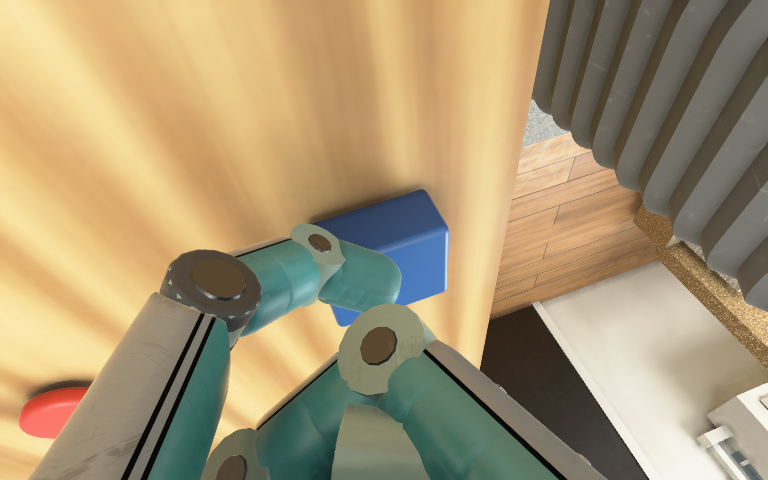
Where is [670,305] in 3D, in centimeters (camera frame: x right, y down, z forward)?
(174.1, 39.8, 254.7)

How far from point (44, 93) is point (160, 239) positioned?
0.078m

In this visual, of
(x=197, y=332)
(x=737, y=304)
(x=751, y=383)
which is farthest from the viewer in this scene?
(x=751, y=383)

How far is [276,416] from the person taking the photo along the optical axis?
0.076m

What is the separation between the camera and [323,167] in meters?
0.203

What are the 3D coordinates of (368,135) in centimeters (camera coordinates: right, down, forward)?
(-0.7, -4.9, 19.8)

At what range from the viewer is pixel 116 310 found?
0.745 feet

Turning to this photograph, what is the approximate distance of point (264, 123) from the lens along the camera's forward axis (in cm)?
17.7

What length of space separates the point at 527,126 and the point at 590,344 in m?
1.570

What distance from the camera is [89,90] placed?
0.480 ft

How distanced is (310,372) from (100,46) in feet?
0.913

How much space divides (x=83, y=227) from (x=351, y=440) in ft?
0.589

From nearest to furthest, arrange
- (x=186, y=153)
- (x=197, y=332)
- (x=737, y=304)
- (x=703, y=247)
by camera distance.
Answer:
(x=197, y=332) < (x=186, y=153) < (x=703, y=247) < (x=737, y=304)

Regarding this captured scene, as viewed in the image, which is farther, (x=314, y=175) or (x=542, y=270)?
(x=542, y=270)

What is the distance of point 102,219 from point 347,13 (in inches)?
5.38

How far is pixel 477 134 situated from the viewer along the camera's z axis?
0.220 meters

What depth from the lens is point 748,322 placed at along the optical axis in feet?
5.666

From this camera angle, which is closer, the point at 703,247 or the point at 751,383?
the point at 703,247

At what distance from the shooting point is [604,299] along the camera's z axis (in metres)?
2.617

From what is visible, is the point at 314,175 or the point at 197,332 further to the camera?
the point at 314,175

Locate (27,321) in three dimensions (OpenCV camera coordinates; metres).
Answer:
(-0.181, 0.041, 0.213)

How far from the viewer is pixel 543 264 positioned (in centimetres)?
228.4

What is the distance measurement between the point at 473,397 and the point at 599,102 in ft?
1.864
